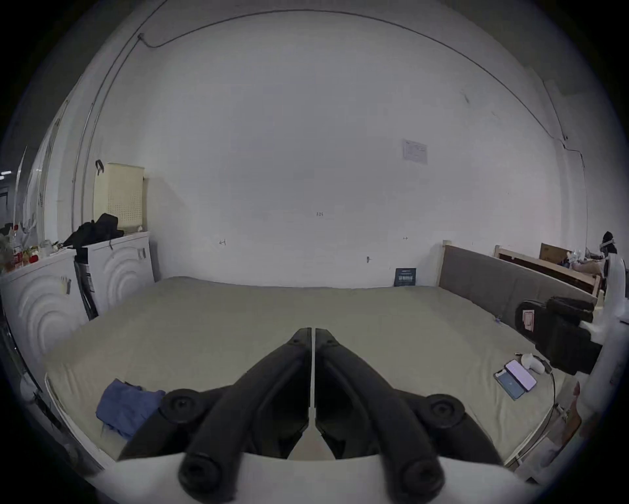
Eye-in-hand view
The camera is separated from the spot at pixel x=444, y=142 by 42 inches.
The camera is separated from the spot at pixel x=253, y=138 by 40 inches.
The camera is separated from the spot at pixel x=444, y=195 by 45 inches.
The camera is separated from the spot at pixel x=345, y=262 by 47 inches.
